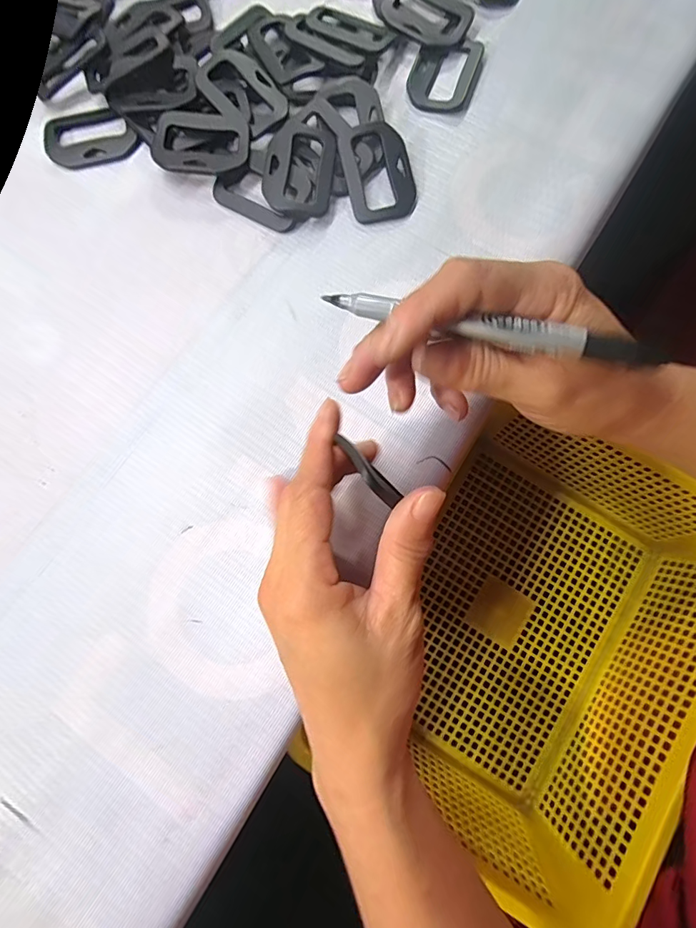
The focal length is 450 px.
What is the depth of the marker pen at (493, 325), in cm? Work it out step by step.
Opposite edges: (336, 307), (662, 356)
Real span parallel to the image plane ≈ 12.2 cm
Span in pixels = √((662 - 336)² + (356 - 307)²) = 330 px
Depth = focal length · real span / span in pixels = 450 · 12.2 / 330 = 16.6 cm
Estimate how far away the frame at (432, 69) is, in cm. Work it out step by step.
Opposite edges: (408, 77), (479, 77)
Real span parallel to the image plane ≈ 4.8 cm
Span in pixels = 479 - 408 = 71 px
Depth = focal length · real span / span in pixels = 450 · 4.8 / 71 = 30.4 cm
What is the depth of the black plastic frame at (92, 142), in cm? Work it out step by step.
Opposite edges: (45, 152), (138, 133)
Real span parallel to the image plane ≈ 6.3 cm
Span in pixels = √((138 - 45)² + (152 - 133)²) = 95 px
Depth = focal length · real span / span in pixels = 450 · 6.3 / 95 = 29.8 cm
